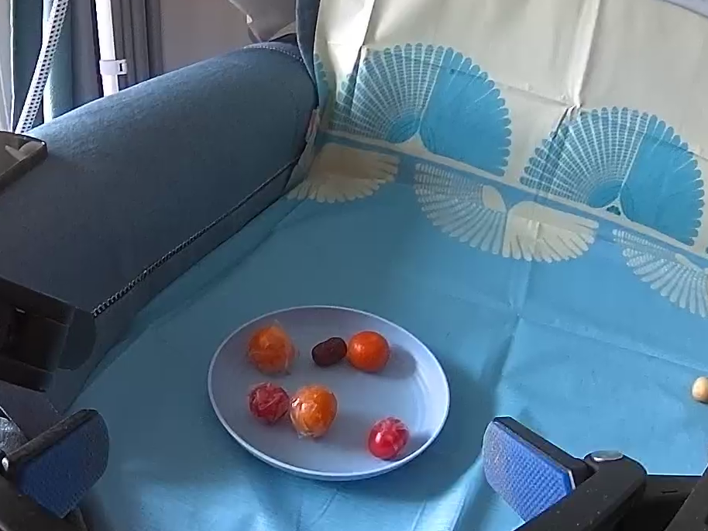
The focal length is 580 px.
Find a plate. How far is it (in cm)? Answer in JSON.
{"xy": [410, 391], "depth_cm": 48.2}
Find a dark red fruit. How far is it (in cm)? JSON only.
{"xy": [333, 349], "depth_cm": 50.4}
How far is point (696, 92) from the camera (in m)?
0.606
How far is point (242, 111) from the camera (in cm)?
68.4
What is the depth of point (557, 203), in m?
0.742
